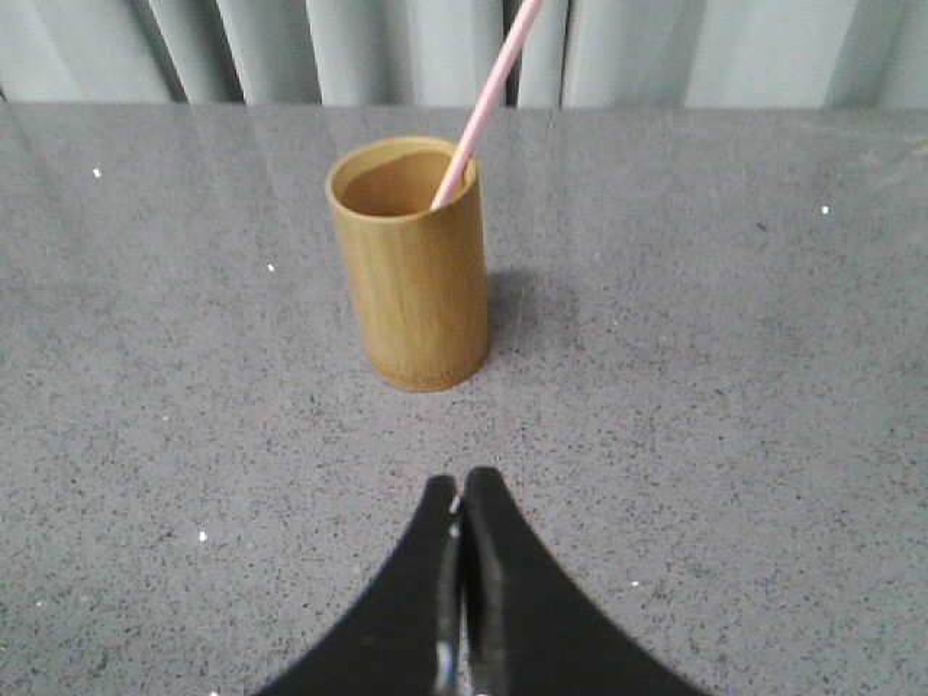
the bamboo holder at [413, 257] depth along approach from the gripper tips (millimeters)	246
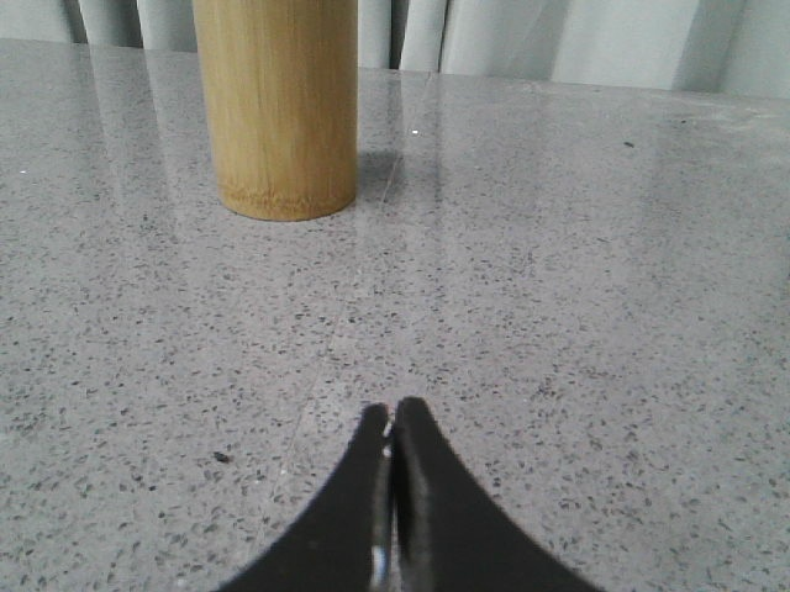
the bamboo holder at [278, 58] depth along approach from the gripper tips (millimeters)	196
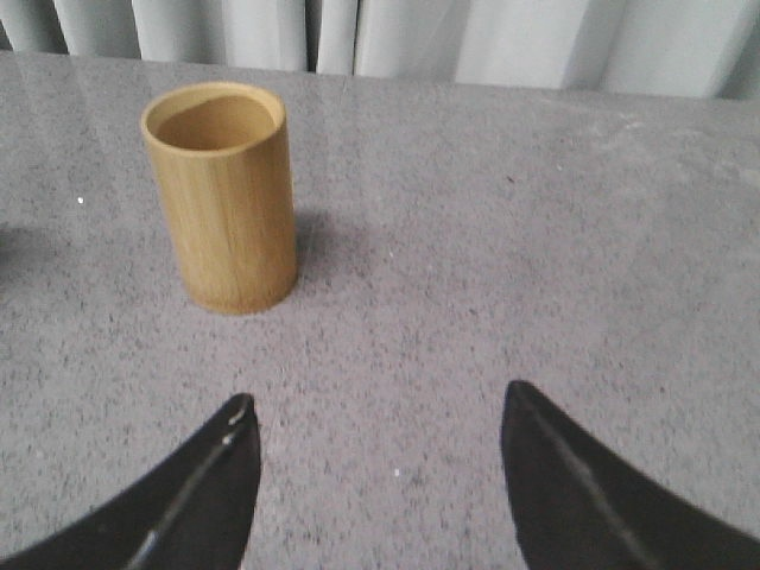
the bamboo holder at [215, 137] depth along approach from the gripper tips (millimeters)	284
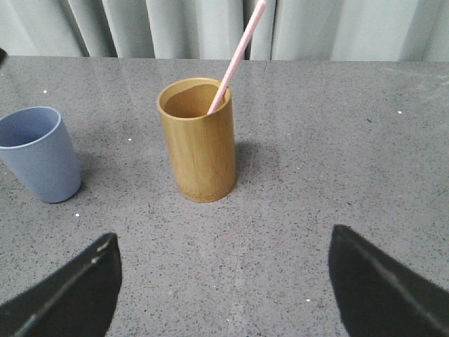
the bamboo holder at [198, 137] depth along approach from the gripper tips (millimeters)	236
